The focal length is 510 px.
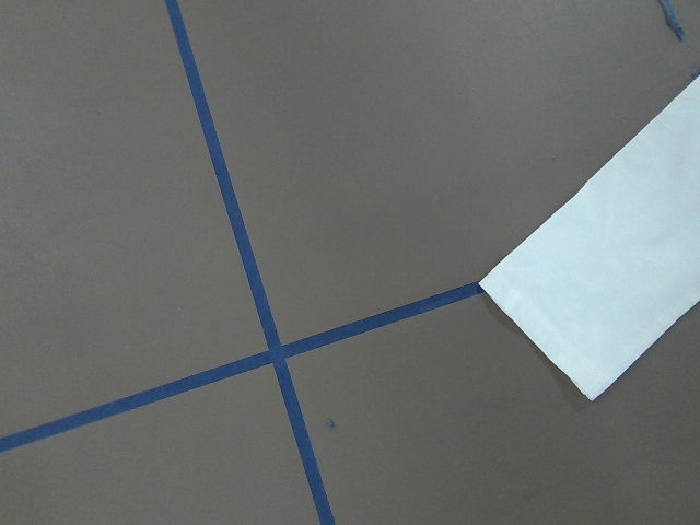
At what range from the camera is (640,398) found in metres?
0.38

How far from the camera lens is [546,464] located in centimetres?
37.4

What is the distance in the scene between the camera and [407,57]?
0.42 meters

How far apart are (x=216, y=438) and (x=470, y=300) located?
21.7 cm

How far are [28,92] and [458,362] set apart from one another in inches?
16.12

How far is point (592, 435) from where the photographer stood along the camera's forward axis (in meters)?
0.38

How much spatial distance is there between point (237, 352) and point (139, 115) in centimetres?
20.9

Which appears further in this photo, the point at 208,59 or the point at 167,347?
the point at 208,59

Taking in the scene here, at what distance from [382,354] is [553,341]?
0.13m

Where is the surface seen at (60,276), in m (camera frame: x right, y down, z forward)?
(-0.224, 0.008, 0.393)

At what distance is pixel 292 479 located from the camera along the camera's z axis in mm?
371

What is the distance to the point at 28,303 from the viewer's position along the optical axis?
390 mm

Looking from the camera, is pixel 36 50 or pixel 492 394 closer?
pixel 492 394

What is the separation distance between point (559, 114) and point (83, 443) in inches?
17.70

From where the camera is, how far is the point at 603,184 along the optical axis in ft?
1.33

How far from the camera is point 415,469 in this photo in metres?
0.37

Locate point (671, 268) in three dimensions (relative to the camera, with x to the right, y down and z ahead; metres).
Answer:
(0.250, 0.002, 0.396)

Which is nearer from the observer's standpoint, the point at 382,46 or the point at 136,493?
the point at 136,493

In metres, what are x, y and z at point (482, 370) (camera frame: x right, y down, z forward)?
(0.100, 0.079, 0.384)

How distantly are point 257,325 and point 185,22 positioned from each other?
262mm

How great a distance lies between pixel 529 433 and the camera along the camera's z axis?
377 mm
